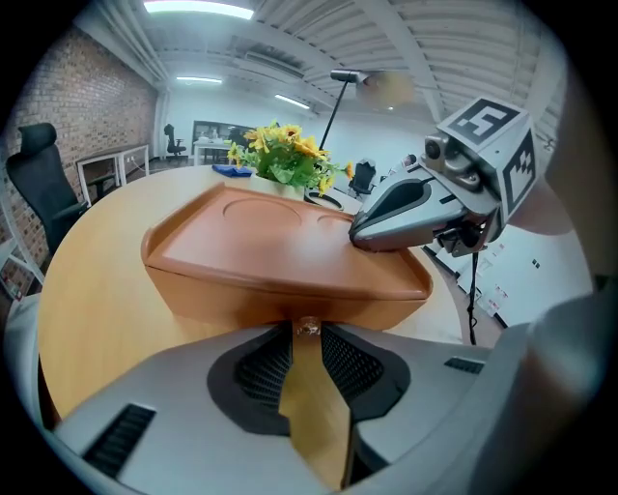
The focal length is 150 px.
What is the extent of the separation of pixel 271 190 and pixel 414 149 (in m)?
3.843

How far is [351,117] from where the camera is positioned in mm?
3394

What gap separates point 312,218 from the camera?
6.18 inches

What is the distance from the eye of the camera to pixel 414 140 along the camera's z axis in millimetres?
2416

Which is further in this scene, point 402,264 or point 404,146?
point 404,146

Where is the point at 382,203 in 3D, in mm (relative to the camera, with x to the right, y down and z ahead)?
(75, -42, 138)

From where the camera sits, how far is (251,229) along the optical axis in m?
0.110

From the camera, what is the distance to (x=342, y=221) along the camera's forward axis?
0.571 feet

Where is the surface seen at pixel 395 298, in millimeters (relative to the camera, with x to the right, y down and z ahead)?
(68, 43, 103)

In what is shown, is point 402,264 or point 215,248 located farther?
point 402,264

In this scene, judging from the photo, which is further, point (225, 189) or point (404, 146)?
point (404, 146)

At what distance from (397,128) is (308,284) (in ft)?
14.112

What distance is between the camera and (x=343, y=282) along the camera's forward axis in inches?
3.76

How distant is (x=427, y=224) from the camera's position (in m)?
0.097

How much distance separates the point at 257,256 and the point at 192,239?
47mm

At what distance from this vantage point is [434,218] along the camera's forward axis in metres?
0.093

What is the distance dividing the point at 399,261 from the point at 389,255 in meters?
0.013
